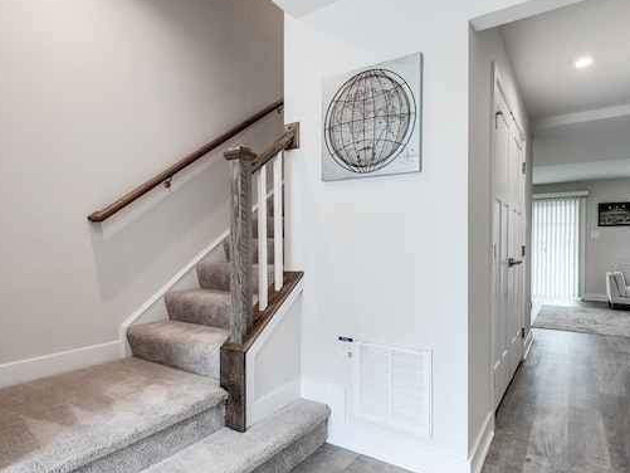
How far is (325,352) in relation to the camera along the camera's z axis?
6.90 feet

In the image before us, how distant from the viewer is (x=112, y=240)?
2.33m

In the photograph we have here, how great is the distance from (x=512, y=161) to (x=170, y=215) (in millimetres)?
2472

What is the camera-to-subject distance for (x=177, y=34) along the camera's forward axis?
2697 millimetres

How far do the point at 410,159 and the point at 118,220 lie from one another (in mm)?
1696

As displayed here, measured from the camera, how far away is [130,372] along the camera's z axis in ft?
6.70

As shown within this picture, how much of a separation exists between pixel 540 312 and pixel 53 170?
254 inches

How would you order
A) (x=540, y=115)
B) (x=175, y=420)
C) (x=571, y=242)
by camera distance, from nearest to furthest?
(x=175, y=420)
(x=540, y=115)
(x=571, y=242)

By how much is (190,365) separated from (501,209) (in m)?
2.05

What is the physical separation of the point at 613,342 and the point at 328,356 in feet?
12.5

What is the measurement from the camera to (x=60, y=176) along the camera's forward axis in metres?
2.12

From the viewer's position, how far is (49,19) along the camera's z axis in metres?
2.09

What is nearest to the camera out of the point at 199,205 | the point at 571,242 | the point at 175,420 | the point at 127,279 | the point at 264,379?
the point at 175,420

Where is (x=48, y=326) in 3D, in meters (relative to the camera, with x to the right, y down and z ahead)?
(-1.36, 0.46, 2.07)

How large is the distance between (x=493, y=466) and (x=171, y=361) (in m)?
1.70

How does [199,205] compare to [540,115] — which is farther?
[540,115]

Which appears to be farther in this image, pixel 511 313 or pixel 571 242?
pixel 571 242

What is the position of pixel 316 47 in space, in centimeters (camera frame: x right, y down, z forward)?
(1, -102, 216)

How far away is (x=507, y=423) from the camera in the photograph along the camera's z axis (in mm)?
2270

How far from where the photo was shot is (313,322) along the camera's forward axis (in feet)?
7.04

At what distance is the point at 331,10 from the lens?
2.10 meters

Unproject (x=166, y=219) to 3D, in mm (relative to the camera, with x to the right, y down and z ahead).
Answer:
(-955, -107, 2606)

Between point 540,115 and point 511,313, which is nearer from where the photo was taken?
point 511,313
